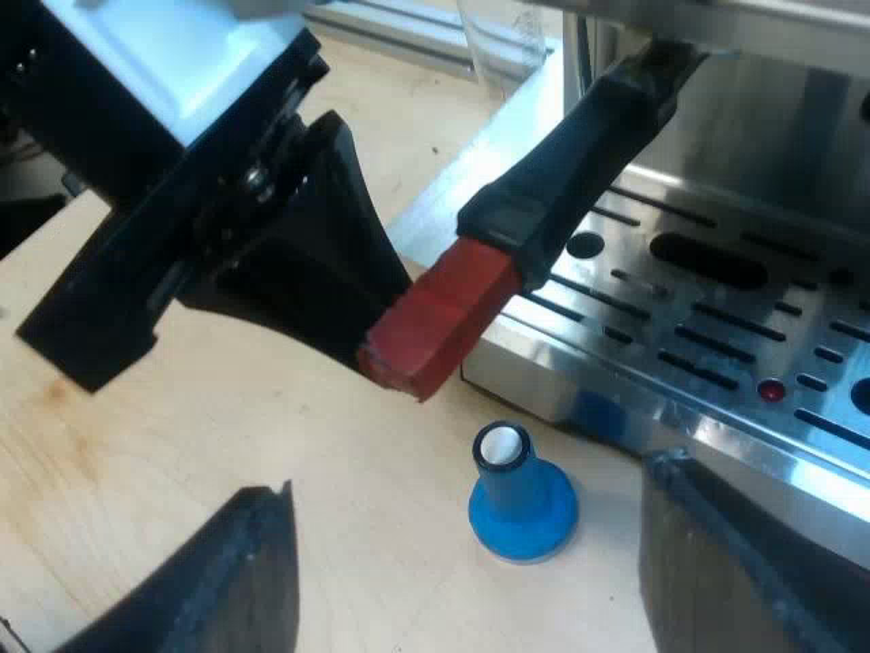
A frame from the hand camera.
Which thirds line would the slotted steel drip tray at (x=707, y=299) have to cross the centre of the frame to reach: left or right?
Answer:
Left.
A crop window starts centred on the image; to move it farther from the slotted steel drip tray at (x=707, y=299), should it slide right or left?
Answer:
Left.
